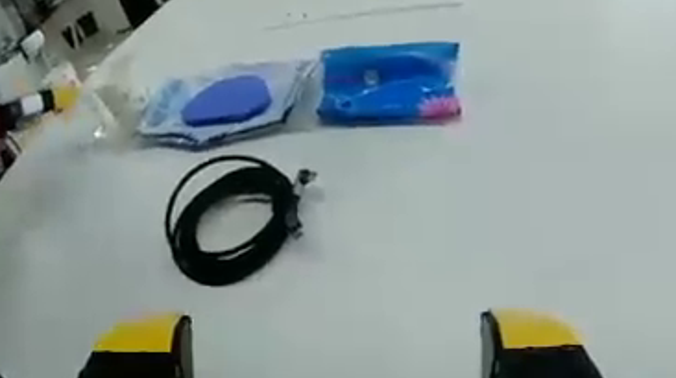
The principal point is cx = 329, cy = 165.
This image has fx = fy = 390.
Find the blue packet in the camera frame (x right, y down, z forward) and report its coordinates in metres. (0.051, -0.067, 0.350)
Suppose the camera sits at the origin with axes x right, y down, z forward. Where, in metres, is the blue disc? (-0.124, -0.056, 0.412)
